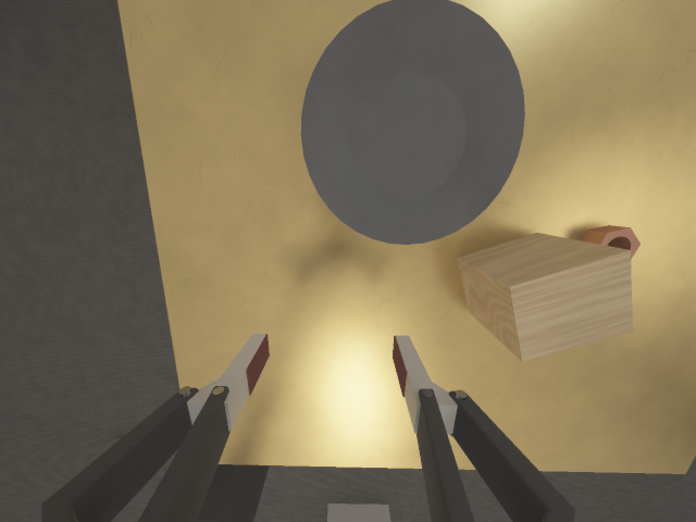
Q: Looking at this photo, would you say the block at [549, 293] is nearer to the camera than the plate at [412, 120]?
A: Yes
Q: What's the camera's distance to the nut at [610, 233], in m?
A: 0.196 meters.
Q: Between the spot at [12, 38] and the spot at [410, 190], which is nearer the lens?
A: It looks like the spot at [410, 190] is nearer.
